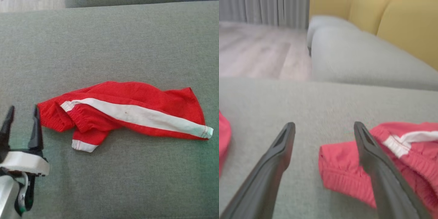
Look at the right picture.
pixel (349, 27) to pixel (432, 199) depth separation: 150 cm
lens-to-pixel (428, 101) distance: 35 cm
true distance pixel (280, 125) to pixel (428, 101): 34 cm
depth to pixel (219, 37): 191 cm
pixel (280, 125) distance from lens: 21 cm
